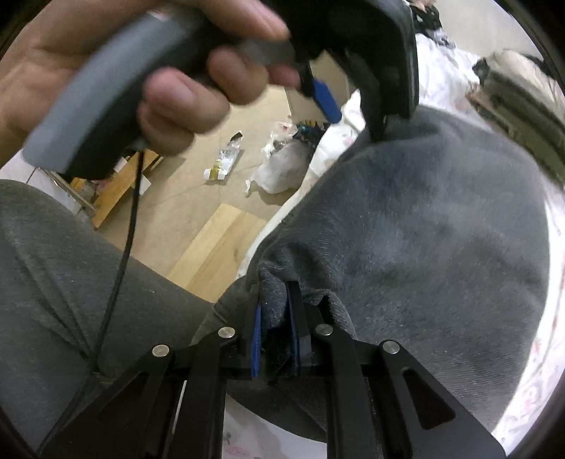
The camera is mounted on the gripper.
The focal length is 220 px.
Of the pair the grey pants near (x=423, y=219) and the spot at (x=315, y=337), the one farther out is the grey pants near (x=423, y=219).
For the spot at (x=419, y=326) versus the spot at (x=199, y=355), closer to the camera is the spot at (x=199, y=355).
The camera sees the spot at (x=310, y=299) at a depth of 10.6 centimeters.
From the viewpoint of this photo, the spot at (x=272, y=108) is 113.6 centimeters away.
The 3D distance between the spot at (x=272, y=108) and the grey pants near (x=423, y=219) comes to 126.0 centimeters.
